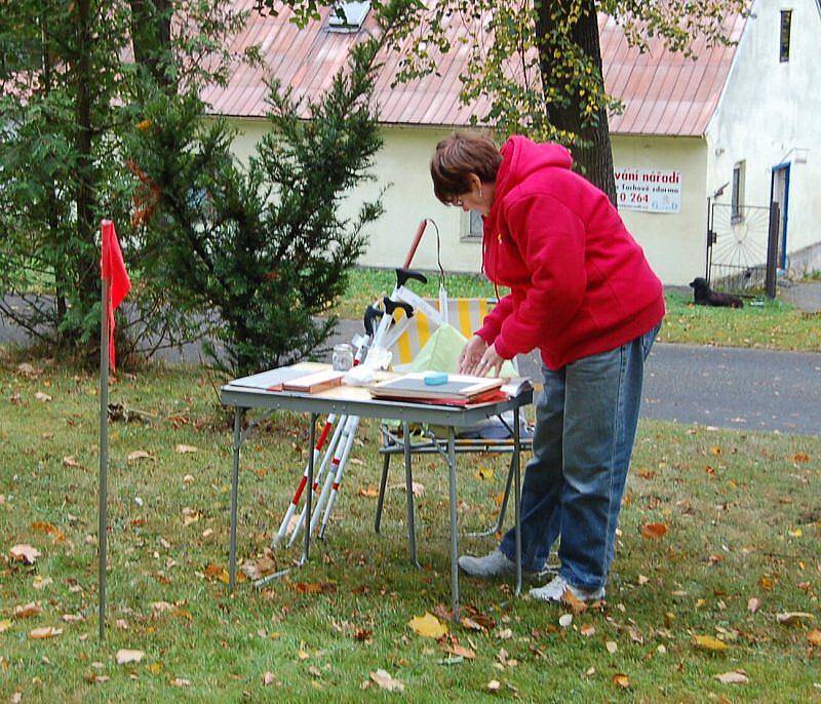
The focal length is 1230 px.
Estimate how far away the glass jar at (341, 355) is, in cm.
510.9
